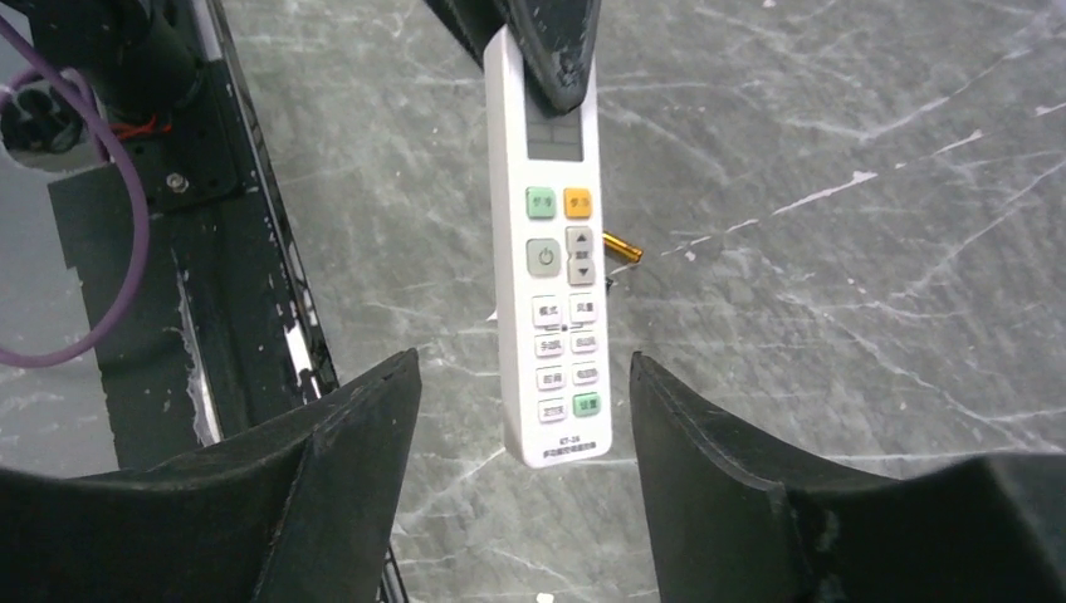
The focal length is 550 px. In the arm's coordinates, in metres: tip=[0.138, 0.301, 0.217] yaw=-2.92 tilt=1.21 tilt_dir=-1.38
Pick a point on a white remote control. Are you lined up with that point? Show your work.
White remote control: at (542, 150)
Going straight down, the gripper lands at: (519, 387)
Error right in the picture ≈ 0.007 m
Error up in the picture ≈ 0.074 m
Picture right, in the arm's axes = (cos(yaw), sin(yaw)) = (cos(-2.92), sin(-2.92)) = (-0.976, -0.220)
Picture up, in the arm's axes = (-sin(yaw), cos(yaw)) = (0.220, -0.976)
Move = error right · picture right + error up · picture up = 0.007 · (-0.976, -0.220) + 0.074 · (0.220, -0.976) = (0.009, -0.074) m
Goal = tip + move = (0.138, 0.301) + (0.009, -0.074) = (0.147, 0.227) m
Distance to move = √(0.009² + (-0.074)²) = 0.075 m
Lined up (within 0.02 m)? 0.075 ≥ 0.02, so no
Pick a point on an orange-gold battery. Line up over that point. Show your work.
Orange-gold battery: at (627, 250)
Going straight down, the gripper lands at: (519, 387)
Error right in the picture ≈ 0.079 m
Error up in the picture ≈ 0.126 m
Picture right, in the arm's axes = (cos(yaw), sin(yaw)) = (cos(-2.92), sin(-2.92)) = (-0.976, -0.220)
Picture up, in the arm's axes = (-sin(yaw), cos(yaw)) = (0.220, -0.976)
Move = error right · picture right + error up · picture up = 0.079 · (-0.976, -0.220) + 0.126 · (0.220, -0.976) = (-0.049, -0.140) m
Goal = tip + move = (0.138, 0.301) + (-0.049, -0.140) = (0.089, 0.161) m
Distance to move = √((-0.049)² + (-0.140)²) = 0.148 m
Lined up before moving (within 0.02 m)? 0.148 ≥ 0.02, so no
